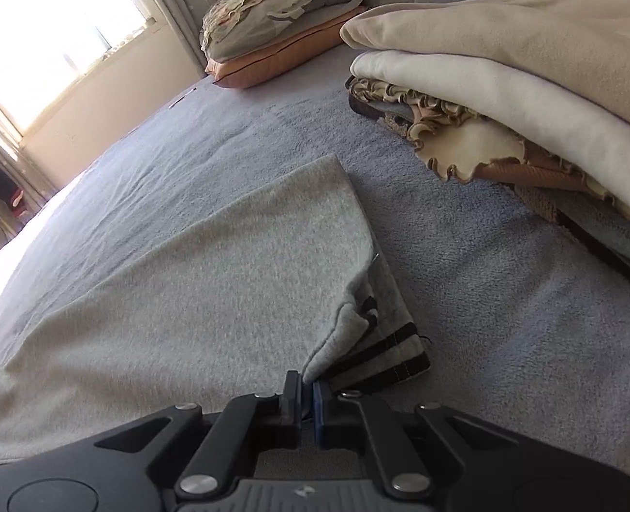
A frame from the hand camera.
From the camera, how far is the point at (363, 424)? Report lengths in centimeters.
7.8 centimeters
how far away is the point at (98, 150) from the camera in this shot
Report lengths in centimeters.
232.8 centimeters
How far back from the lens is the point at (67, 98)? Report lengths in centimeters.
202.1 centimeters
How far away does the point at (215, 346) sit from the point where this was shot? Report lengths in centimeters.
24.3 centimeters
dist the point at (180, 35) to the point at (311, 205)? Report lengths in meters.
2.434 meters
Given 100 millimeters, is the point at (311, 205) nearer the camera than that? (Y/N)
N
